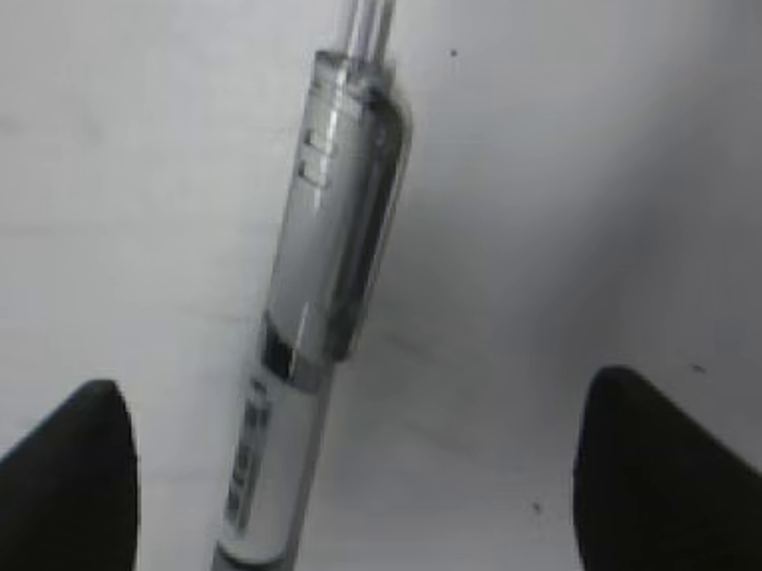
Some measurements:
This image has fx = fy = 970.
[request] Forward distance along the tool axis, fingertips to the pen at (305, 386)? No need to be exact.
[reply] Roughly 4 cm ahead of the tips.
